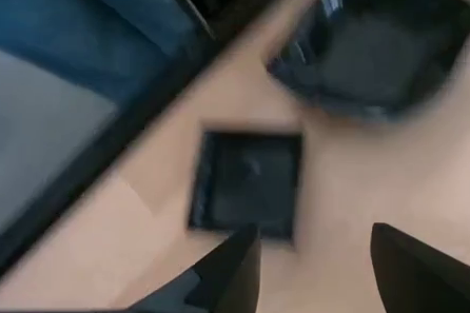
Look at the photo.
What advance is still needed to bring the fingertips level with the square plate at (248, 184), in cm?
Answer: 9.4 centimeters
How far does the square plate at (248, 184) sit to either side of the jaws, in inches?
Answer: left: 1.1 inches
